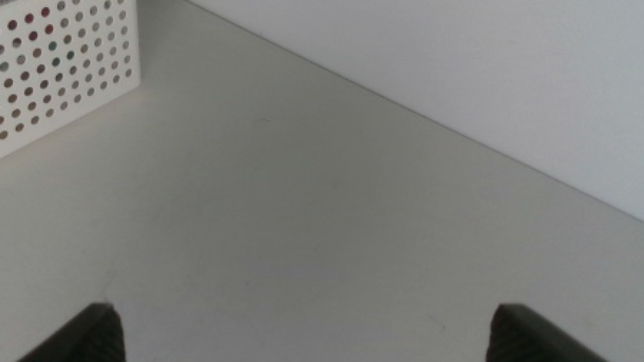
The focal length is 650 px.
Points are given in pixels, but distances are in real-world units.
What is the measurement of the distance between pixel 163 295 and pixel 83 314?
0.406m

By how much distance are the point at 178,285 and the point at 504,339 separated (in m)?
0.421

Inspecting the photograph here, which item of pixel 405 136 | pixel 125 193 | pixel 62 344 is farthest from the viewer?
pixel 405 136

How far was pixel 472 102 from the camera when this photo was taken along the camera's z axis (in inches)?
24.89

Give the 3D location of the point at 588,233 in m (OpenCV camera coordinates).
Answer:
(0.229, 0.045, 0.579)

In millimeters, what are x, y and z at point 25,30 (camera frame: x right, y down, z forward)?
(-244, -124, 517)

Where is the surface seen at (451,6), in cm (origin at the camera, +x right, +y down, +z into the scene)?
(11.6, -15.7, 59.2)

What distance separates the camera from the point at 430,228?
57.2cm

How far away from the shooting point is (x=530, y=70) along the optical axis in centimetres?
57.9

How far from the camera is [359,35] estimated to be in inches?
26.51

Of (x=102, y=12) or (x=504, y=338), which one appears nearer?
(x=504, y=338)

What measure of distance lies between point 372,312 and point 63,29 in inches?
13.98

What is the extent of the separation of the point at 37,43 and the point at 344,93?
1.068 feet

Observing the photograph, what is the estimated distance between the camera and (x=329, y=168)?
2.047ft

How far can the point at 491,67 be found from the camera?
601 millimetres

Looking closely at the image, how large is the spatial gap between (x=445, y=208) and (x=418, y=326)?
0.137 meters

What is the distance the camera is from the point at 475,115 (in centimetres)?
63.8

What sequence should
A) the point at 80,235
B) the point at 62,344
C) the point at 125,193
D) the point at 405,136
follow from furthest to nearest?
the point at 405,136 > the point at 125,193 > the point at 80,235 > the point at 62,344

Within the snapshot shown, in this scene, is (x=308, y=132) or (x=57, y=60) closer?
(x=57, y=60)

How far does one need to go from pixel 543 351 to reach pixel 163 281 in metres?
0.440

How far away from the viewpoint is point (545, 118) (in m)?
0.595

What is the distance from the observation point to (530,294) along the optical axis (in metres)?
0.523

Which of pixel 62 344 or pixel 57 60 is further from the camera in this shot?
pixel 57 60
